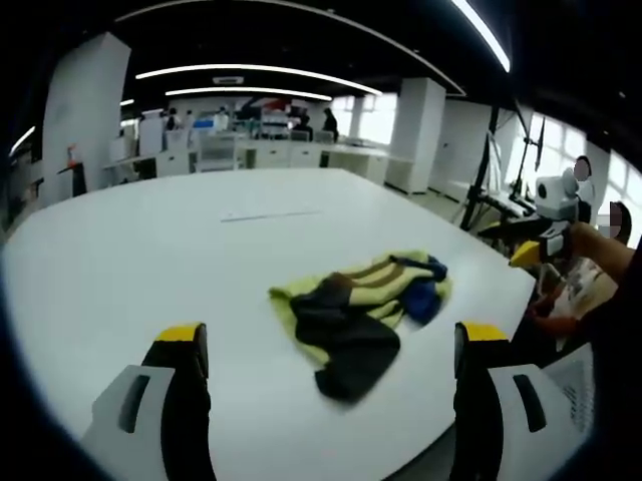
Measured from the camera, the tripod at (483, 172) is 0.71 metres away.
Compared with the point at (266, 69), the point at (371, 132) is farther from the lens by 1.51 metres.
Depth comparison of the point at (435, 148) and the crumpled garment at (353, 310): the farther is the point at (435, 148).
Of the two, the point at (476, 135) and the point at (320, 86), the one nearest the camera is the point at (476, 135).
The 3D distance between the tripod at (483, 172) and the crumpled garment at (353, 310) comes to 0.85 metres.
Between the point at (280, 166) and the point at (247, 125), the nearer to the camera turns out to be the point at (280, 166).
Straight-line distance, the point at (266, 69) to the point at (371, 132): 3.13 metres.
